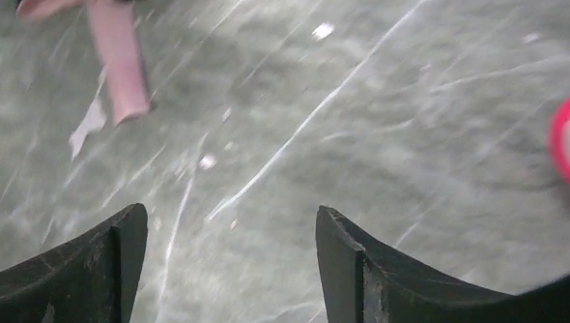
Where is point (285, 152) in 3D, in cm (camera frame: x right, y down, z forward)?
(0.0, -0.5, 22.7)

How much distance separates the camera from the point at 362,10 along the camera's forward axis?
224 mm

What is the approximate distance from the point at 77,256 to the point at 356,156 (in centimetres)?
15.5

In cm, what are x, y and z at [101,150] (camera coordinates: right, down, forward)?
(-11.2, -0.7, 24.6)

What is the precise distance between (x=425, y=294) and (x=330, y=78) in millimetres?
167

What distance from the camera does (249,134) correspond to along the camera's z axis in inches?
9.09

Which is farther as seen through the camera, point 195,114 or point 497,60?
point 195,114

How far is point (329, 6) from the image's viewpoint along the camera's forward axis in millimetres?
227

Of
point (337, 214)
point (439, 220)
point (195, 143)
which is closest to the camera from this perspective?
point (337, 214)

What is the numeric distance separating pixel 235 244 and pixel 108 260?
127 mm

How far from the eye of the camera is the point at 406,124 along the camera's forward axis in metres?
0.217

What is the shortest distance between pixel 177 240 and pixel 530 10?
0.705 ft

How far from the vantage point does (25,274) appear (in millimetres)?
82

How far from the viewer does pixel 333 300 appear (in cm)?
11.8

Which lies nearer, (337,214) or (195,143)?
(337,214)

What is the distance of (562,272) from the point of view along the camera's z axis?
0.660ft

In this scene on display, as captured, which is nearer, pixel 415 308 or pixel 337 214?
pixel 415 308

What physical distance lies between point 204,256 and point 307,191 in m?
0.068

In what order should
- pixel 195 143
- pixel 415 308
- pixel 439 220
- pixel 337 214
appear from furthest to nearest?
pixel 195 143
pixel 439 220
pixel 337 214
pixel 415 308

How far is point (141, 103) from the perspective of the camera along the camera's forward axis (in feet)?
0.798

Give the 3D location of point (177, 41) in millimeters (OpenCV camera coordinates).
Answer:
(-63, -71, 242)

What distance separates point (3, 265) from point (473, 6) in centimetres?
31.3

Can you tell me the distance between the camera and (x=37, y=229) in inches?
9.91
